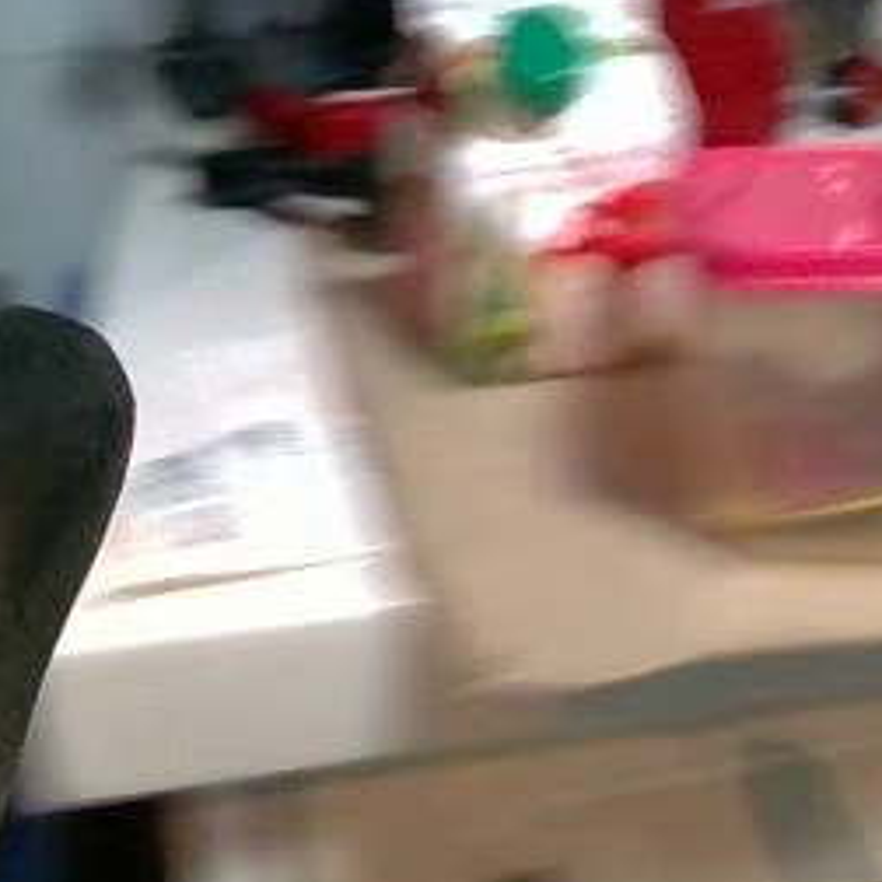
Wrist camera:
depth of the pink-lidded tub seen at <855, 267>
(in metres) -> 0.281m
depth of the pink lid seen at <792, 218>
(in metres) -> 0.298m
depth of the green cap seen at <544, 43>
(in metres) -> 0.389m
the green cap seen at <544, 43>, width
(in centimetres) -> 2.5cm
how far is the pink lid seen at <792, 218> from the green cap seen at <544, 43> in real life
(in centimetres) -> 11.2cm
